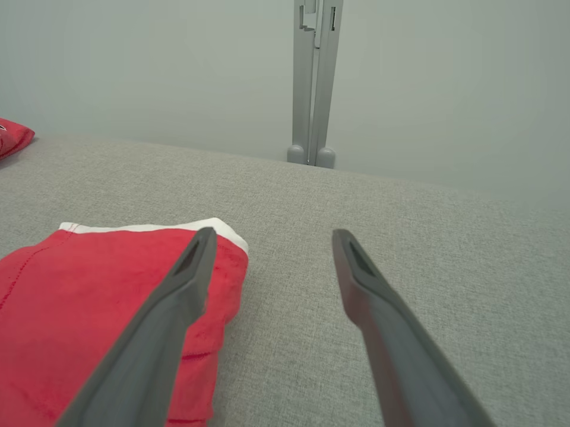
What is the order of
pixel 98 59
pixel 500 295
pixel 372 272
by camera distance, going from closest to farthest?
pixel 372 272, pixel 500 295, pixel 98 59

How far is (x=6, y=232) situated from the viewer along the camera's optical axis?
27.1 cm

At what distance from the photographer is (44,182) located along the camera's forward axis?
0.334m

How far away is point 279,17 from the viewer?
0.509 meters

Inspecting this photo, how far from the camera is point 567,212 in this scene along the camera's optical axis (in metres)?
0.326

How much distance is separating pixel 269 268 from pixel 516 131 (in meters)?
0.551

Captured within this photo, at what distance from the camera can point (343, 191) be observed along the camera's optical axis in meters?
0.337

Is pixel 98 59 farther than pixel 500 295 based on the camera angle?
Yes

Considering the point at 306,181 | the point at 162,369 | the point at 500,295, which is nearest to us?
the point at 162,369

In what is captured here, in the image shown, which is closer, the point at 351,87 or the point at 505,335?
the point at 505,335

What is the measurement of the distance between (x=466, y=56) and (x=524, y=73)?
0.311ft

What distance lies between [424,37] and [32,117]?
1.037 metres

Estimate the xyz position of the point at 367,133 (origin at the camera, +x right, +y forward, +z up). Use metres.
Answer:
(0.169, 0.613, 0.164)

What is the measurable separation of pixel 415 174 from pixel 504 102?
192mm

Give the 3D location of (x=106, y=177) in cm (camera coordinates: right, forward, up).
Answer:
(-21.9, 34.3, 4.5)

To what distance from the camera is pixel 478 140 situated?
1.857 feet

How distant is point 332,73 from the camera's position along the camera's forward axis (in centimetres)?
55.3

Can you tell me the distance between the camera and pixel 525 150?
1.821 ft

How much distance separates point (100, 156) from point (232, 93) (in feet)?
1.072

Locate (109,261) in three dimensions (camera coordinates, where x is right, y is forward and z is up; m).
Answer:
(-0.109, 0.174, -0.030)

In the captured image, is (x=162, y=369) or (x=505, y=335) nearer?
(x=162, y=369)

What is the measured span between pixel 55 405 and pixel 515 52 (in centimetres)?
67.3

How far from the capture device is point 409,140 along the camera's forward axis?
59.9 centimetres
